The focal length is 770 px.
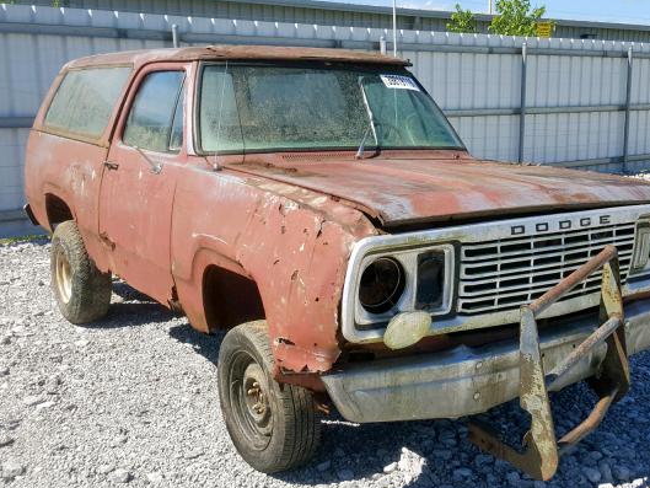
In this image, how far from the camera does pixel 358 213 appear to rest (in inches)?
112

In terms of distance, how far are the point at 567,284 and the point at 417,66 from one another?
1004cm

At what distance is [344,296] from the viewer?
107 inches

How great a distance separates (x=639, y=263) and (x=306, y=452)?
1767 mm

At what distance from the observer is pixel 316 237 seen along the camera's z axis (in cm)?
284

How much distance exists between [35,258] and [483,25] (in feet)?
70.2

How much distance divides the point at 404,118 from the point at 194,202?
1.47 m

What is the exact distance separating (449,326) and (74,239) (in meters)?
3.35

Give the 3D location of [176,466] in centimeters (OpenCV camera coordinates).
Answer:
(-68, 102, 356)

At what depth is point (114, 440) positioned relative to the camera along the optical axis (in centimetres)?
383

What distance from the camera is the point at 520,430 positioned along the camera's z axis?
3849 mm

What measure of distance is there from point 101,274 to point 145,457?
213cm

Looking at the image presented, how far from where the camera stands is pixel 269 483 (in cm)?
338

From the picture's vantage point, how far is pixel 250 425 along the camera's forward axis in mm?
3513

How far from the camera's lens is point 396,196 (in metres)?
3.00

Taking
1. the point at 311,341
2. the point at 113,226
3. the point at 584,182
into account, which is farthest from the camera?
the point at 113,226

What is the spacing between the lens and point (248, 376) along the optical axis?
11.3ft

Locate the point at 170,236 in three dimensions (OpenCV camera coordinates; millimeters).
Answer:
(-775, -37, 3882)

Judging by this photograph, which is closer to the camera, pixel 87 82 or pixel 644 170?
pixel 87 82

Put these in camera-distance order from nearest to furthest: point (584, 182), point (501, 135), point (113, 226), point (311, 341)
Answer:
point (311, 341)
point (584, 182)
point (113, 226)
point (501, 135)

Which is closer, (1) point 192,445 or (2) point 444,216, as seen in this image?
(2) point 444,216

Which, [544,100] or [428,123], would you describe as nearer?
[428,123]

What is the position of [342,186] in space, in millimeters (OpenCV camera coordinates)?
(72, -242, 3232)
